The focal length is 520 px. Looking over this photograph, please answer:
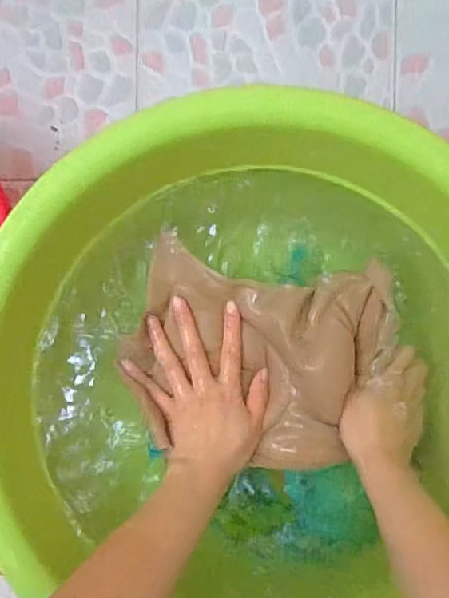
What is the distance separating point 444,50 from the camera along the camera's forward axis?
62.5cm

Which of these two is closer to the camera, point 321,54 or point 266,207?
point 266,207

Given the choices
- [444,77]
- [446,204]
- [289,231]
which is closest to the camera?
[446,204]

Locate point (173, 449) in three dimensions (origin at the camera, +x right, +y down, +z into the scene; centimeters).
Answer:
(-4.6, 13.8, 46.4)

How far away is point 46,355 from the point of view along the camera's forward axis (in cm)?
48.6

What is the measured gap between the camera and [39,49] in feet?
2.10

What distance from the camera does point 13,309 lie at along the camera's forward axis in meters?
0.44

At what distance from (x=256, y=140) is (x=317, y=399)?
242 millimetres

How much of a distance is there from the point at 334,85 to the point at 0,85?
15.32 inches

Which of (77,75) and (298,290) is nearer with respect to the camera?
(298,290)

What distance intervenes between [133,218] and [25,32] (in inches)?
12.60

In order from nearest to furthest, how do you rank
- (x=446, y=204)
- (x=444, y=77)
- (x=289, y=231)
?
(x=446, y=204)
(x=289, y=231)
(x=444, y=77)

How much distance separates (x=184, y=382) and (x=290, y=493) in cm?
14.3

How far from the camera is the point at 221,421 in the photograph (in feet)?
1.54

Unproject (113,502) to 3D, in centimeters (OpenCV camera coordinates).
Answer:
(-10.2, 18.7, 45.9)

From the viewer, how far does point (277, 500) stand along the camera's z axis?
0.46 metres

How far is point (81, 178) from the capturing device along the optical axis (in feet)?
1.46

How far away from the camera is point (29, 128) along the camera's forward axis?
636 millimetres

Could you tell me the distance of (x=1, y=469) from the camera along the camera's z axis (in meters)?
0.42

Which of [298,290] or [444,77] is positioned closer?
[298,290]

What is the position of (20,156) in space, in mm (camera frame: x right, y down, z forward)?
(-242, -167, 639)

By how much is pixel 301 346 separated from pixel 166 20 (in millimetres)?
420

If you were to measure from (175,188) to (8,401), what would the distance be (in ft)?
0.78
